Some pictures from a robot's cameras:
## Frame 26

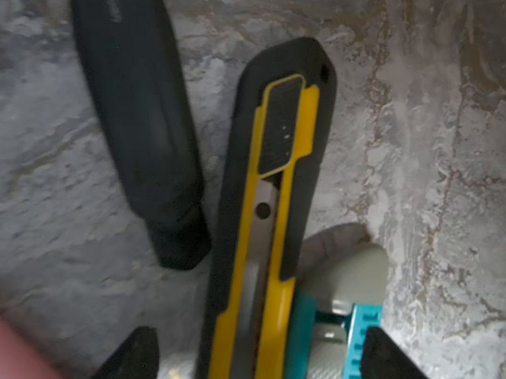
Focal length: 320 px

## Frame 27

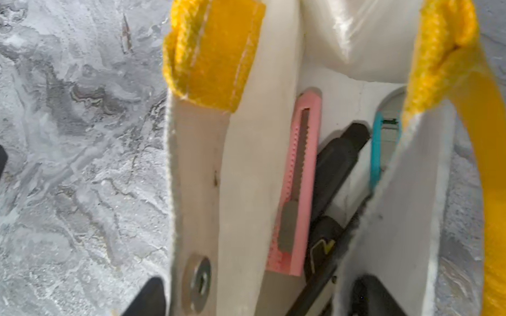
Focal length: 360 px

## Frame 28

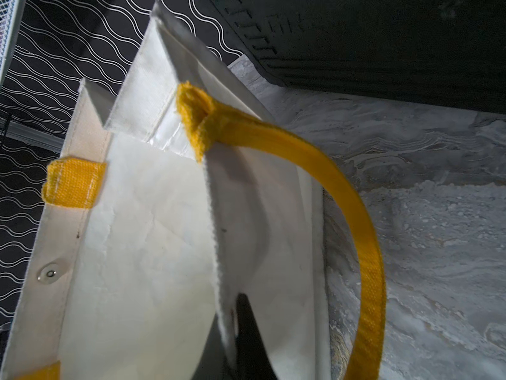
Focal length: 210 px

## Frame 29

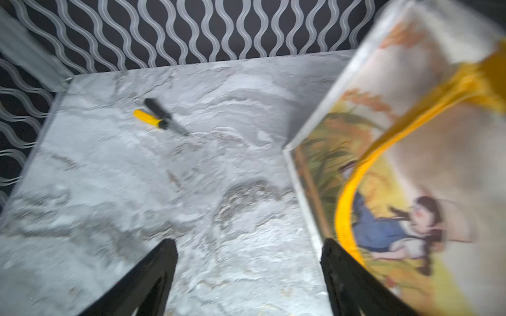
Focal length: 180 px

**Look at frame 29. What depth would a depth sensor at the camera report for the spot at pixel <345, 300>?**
approximately 78 millimeters

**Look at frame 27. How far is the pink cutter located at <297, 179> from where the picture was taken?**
approximately 279 millimeters

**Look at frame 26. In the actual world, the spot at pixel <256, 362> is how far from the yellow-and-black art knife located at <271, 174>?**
approximately 57 millimeters

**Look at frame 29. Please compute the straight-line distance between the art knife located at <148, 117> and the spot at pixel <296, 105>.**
approximately 313 millimeters

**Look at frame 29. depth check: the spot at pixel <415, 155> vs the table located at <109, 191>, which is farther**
the table located at <109, 191>

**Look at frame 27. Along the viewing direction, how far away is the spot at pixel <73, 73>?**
approximately 428 millimeters

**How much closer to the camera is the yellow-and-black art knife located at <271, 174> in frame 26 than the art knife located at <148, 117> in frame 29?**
260 millimeters

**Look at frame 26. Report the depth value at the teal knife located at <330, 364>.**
approximately 111 millimeters

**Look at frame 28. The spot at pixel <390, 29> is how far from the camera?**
approximately 164 millimeters

